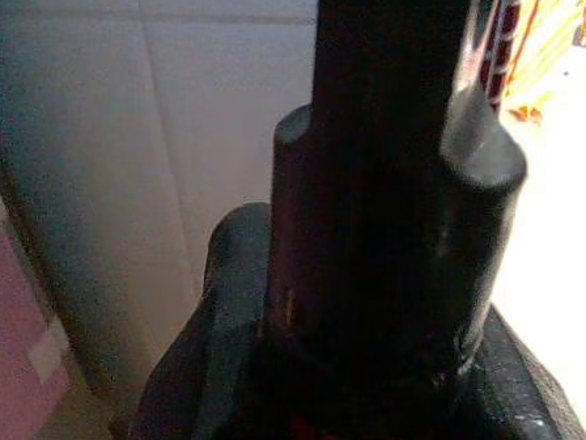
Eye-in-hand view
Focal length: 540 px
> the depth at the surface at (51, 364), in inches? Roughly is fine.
17 inches
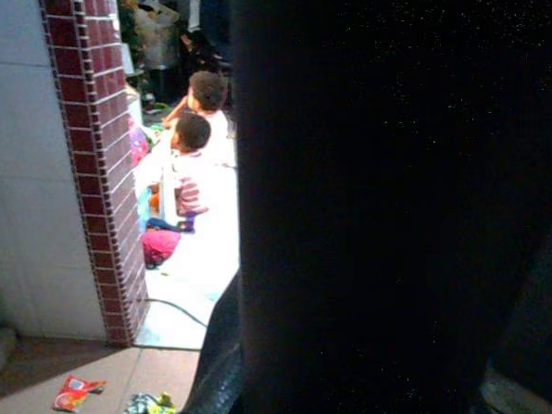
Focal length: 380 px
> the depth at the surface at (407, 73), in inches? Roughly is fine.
2 inches
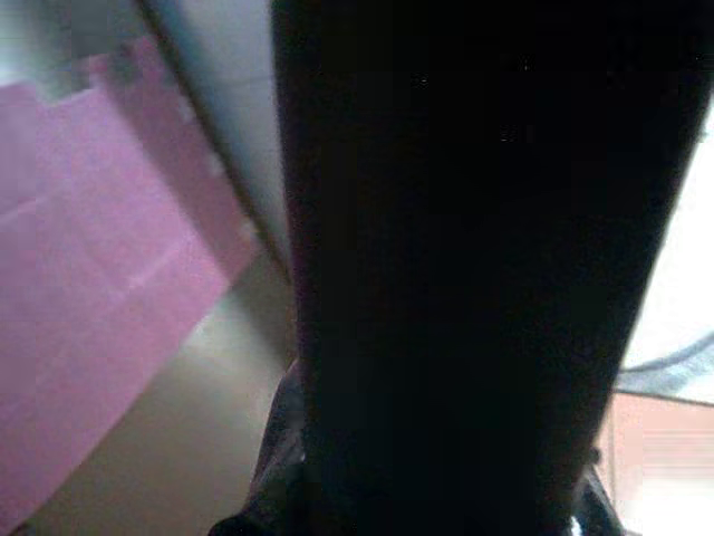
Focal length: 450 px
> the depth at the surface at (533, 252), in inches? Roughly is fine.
2 inches
